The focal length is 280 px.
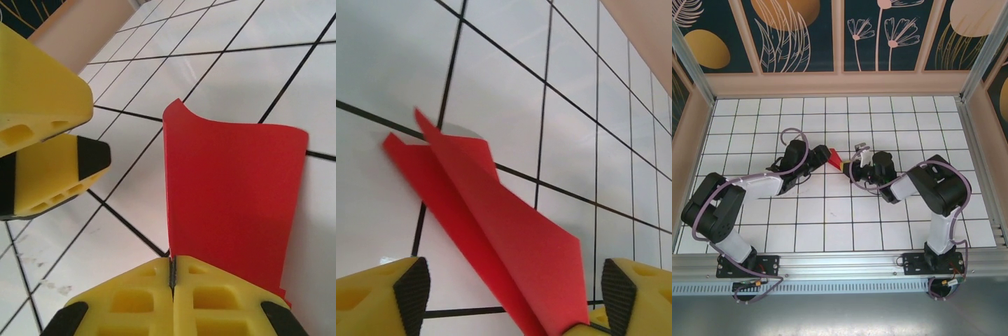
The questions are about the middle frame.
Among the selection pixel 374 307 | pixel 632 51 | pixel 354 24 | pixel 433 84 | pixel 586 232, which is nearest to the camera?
pixel 374 307

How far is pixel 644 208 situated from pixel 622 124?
12.8 cm

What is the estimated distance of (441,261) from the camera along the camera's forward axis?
16.6 cm

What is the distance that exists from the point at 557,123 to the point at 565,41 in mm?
105

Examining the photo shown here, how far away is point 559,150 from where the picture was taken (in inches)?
10.54

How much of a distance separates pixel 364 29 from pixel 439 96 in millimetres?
55

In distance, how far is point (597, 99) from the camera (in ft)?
1.127

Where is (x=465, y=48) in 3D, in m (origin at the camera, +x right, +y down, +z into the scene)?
(-0.029, -0.088, 0.205)

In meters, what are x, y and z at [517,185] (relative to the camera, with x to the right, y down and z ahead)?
(0.011, 0.014, 0.222)

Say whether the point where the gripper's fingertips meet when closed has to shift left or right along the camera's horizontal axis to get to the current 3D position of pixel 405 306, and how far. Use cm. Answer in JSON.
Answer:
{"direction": "left", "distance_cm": 3.2}

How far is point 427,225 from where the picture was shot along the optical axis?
164 millimetres

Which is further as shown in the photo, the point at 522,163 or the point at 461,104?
the point at 522,163

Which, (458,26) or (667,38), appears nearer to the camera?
(458,26)

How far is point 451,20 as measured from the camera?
20.0 cm

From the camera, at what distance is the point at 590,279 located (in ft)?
0.898

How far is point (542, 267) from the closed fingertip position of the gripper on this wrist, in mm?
54

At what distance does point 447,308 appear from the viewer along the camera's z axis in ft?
0.541

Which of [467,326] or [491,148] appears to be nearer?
[467,326]

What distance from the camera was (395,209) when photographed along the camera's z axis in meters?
0.153

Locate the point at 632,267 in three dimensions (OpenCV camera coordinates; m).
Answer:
(0.038, 0.029, 0.079)

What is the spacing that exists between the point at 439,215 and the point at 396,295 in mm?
96

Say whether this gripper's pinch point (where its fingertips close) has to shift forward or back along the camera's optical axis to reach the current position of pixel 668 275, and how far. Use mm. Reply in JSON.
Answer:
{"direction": "back", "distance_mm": 20}

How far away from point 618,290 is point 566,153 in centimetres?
20.6

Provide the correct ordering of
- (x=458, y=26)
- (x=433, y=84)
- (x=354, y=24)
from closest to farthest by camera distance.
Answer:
(x=354, y=24) → (x=433, y=84) → (x=458, y=26)

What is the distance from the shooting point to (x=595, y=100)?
13.32 inches

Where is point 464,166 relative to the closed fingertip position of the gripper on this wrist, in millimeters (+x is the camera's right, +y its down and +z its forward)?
(-26, -35, 62)

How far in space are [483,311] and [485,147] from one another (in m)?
0.111
